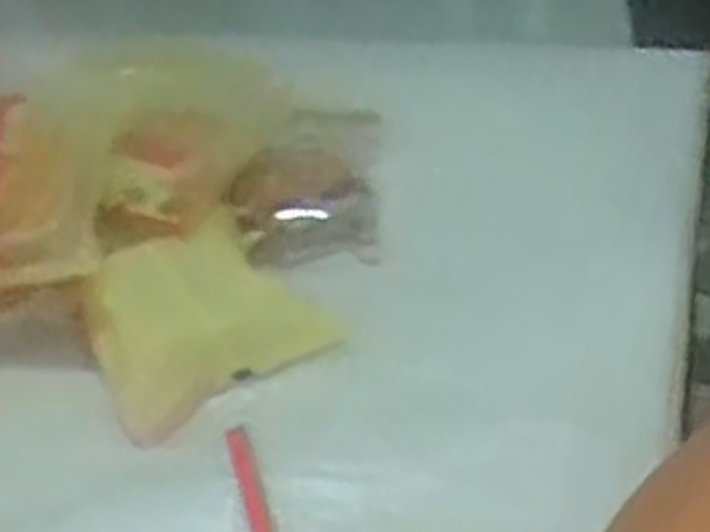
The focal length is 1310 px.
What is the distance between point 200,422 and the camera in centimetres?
58.4

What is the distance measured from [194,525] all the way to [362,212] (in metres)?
0.213

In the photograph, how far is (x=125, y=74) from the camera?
71.2 cm

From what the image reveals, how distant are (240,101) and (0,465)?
0.242 metres

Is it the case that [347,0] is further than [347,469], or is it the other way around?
[347,0]

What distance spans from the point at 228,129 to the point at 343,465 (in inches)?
8.21

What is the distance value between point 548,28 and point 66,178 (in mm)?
816

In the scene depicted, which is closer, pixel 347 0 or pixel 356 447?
pixel 356 447

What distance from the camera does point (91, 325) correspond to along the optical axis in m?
0.610

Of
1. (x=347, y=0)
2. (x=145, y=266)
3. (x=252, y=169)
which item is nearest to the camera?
(x=145, y=266)

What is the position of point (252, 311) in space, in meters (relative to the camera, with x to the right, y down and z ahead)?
(-0.048, 0.021, 0.613)

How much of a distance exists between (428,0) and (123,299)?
78.0 cm

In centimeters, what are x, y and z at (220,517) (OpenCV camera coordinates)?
(-5.5, 10.3, 54.2)

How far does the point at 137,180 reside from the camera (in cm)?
63.7

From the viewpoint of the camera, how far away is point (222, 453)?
22.28 inches

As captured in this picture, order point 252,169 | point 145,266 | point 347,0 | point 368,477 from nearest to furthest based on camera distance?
point 368,477 < point 145,266 < point 252,169 < point 347,0

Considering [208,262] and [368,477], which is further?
[208,262]

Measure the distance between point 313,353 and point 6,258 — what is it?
0.488ft

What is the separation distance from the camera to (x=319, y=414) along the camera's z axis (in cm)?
57.8

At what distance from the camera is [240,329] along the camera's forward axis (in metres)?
0.608

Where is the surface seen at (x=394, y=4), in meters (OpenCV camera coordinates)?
(0.040, -0.261, 1.317)

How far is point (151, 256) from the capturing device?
24.15 inches

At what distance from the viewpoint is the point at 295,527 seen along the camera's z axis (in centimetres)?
53.8
